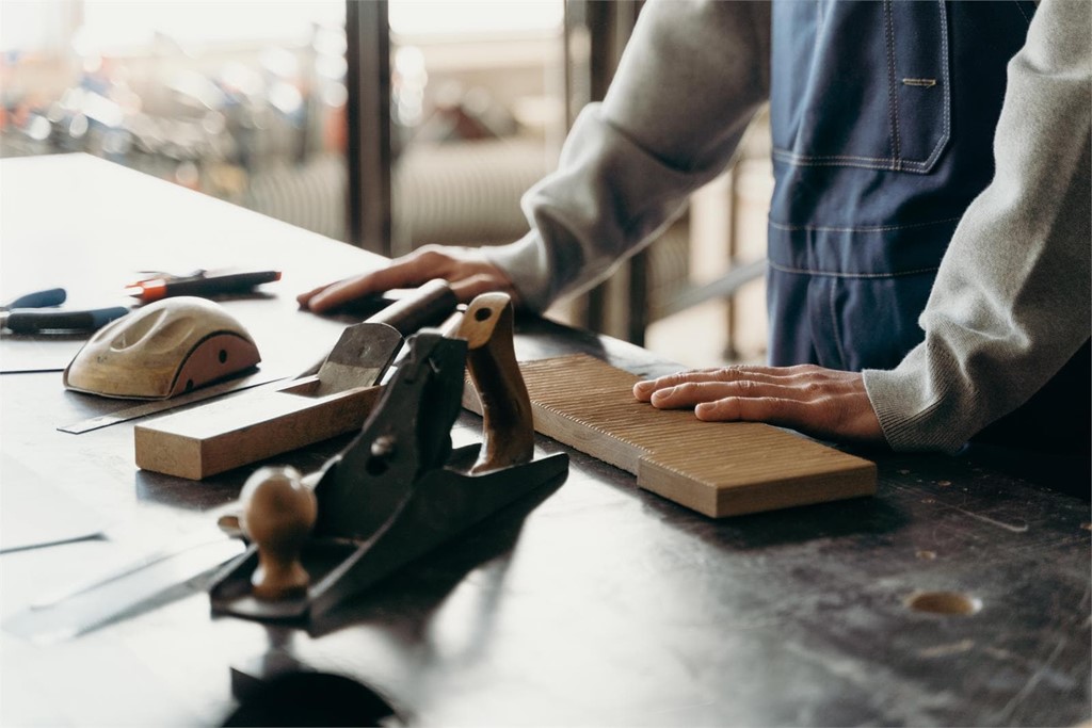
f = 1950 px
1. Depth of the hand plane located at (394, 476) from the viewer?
4.2 ft
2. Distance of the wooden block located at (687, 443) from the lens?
4.7 ft
